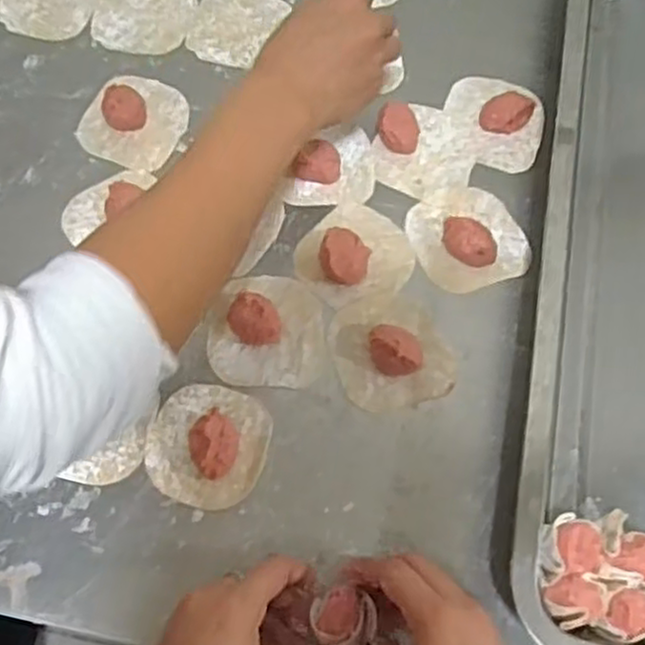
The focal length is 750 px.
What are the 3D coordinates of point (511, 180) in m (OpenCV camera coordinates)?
(0.143, -0.107, 0.568)

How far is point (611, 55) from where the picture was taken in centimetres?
61.2

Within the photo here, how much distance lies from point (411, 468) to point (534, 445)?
0.266ft

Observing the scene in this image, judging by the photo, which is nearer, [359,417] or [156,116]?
[359,417]

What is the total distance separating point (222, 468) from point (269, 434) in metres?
0.039

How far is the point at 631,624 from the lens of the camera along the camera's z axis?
1.399ft

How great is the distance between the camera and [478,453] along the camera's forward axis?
1.620 feet

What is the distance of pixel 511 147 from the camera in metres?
0.576

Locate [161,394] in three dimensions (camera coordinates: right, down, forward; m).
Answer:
(-0.107, 0.048, 0.493)

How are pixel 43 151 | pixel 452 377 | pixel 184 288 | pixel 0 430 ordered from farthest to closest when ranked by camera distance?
pixel 43 151 → pixel 452 377 → pixel 184 288 → pixel 0 430

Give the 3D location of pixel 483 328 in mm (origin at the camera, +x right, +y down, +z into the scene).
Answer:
(113, 4, 528)

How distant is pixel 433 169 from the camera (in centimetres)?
56.8

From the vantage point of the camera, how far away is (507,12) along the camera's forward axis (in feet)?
2.110

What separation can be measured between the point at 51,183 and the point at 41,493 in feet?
0.762

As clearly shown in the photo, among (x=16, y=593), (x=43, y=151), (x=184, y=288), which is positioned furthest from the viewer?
(x=43, y=151)

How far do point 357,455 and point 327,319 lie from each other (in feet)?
0.314

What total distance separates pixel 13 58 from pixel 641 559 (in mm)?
579

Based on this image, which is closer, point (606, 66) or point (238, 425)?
point (238, 425)

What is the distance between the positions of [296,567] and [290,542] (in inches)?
1.77

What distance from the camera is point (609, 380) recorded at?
51.2 cm

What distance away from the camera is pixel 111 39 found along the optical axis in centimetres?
60.2

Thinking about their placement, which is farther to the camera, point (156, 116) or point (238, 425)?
point (156, 116)

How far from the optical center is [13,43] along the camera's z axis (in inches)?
23.66
